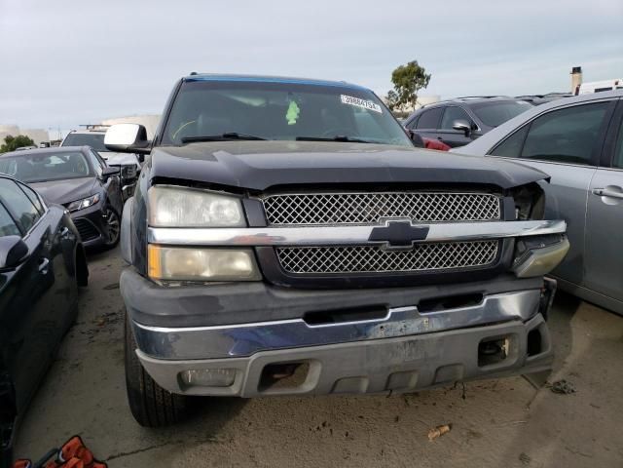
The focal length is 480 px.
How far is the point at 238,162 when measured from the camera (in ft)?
6.48

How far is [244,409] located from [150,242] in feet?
3.92

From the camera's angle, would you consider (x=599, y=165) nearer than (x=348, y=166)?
No

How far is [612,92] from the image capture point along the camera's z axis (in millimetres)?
3324

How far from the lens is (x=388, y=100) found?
3052 cm

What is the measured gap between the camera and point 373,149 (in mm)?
2484

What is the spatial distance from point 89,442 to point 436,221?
197 centimetres

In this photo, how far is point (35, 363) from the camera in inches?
101

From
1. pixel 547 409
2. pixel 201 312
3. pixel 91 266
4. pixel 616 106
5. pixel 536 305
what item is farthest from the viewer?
pixel 91 266

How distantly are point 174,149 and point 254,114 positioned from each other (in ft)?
2.98

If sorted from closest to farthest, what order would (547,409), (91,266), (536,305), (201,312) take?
1. (201,312)
2. (536,305)
3. (547,409)
4. (91,266)

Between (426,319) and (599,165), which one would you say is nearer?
(426,319)

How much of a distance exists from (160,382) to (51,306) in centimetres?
151

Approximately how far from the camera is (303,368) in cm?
201

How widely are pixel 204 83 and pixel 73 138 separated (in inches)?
427

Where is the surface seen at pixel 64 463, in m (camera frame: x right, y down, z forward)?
(-1.09, 1.01, 2.11)

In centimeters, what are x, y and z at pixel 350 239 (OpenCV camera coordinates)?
(15, 2, 183)

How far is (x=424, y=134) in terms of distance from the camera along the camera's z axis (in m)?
8.62

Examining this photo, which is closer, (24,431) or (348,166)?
(348,166)

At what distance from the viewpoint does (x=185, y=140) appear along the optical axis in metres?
2.91

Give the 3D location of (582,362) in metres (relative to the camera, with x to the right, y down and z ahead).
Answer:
(1.69, 0.80, 2.98)

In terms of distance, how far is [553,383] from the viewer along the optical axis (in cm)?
274

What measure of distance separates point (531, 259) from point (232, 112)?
2.05 metres
